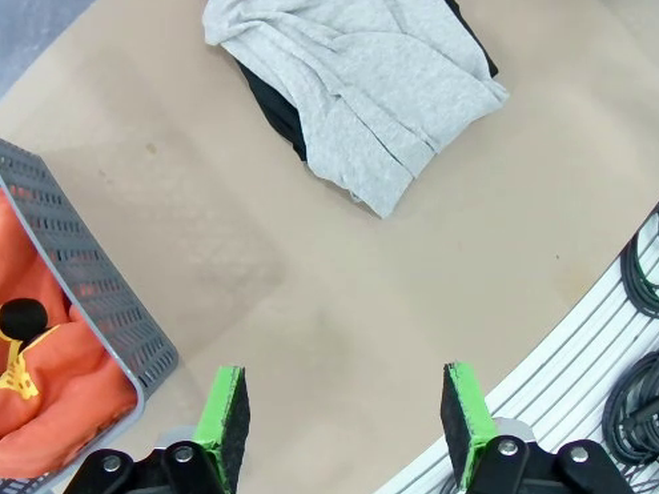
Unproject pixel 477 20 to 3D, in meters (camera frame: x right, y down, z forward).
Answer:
(0.155, -0.236, 0.449)

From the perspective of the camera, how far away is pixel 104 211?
44.8cm

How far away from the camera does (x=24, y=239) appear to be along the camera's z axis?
0.373m

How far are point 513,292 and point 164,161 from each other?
0.367m

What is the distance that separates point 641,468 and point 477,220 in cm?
52.3

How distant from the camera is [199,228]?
44.9 cm

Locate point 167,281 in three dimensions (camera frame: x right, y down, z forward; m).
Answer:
(-0.158, 0.034, 0.449)

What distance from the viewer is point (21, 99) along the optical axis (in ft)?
1.465

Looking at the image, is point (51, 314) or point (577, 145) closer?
point (51, 314)

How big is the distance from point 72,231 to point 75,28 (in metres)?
0.236

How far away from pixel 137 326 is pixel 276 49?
275mm

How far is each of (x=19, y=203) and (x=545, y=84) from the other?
513 mm

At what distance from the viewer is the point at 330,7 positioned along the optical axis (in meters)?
0.393

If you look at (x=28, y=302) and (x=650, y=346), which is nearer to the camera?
(x=28, y=302)

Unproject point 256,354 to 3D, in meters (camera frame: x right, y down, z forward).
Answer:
(-0.070, 0.104, 0.451)

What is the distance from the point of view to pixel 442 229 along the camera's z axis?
1.480 ft

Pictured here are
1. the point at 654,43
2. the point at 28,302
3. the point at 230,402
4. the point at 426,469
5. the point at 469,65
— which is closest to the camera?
the point at 230,402

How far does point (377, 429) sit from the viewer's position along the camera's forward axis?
453 millimetres

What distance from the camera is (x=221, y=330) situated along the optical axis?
0.450 meters

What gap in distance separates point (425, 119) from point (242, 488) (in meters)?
0.404

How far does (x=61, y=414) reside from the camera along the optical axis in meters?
0.325

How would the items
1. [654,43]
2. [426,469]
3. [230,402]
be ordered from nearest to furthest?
[230,402]
[654,43]
[426,469]

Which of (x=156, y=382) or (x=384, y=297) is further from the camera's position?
(x=384, y=297)
